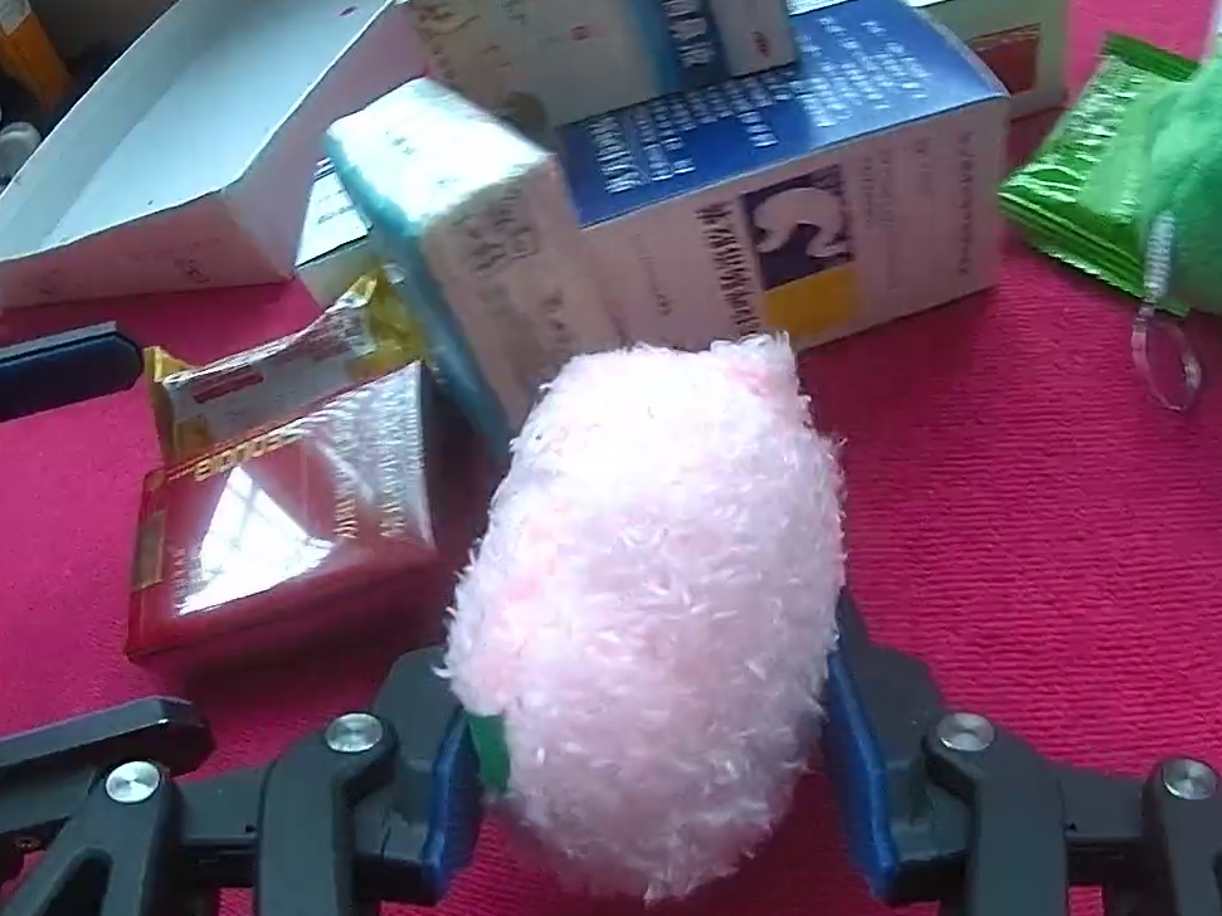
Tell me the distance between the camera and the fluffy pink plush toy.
Approximately 79mm.
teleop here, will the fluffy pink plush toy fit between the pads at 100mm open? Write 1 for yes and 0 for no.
1
